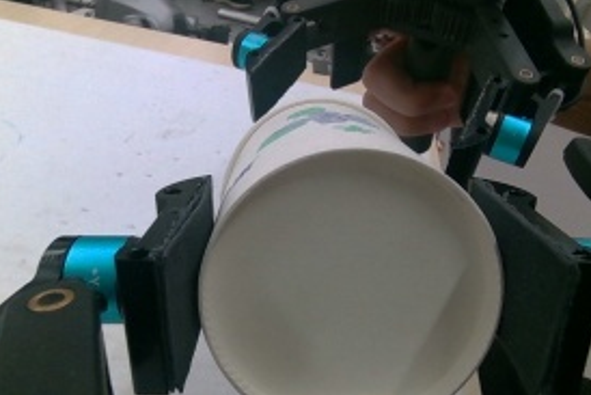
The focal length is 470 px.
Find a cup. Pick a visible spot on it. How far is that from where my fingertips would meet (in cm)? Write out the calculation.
Where the fingertips would meet: pixel (337, 237), depth ≈ 11.4 cm
Cup: pixel (350, 277), depth ≈ 8.0 cm
Ahead = object depth - fingertip depth = 8.0 - 11.4 = -3.4 cm
Right of the fingertips ≈ -0.1 cm
Down from the fingertips ≈ 0.5 cm
Straight-line distance = √(ahead² + right² + down²) = √((-3.4)² + (-0.1)² + 0.5²) = 3.4 cm
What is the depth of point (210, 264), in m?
0.081
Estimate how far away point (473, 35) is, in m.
0.189
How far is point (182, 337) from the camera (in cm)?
8.1
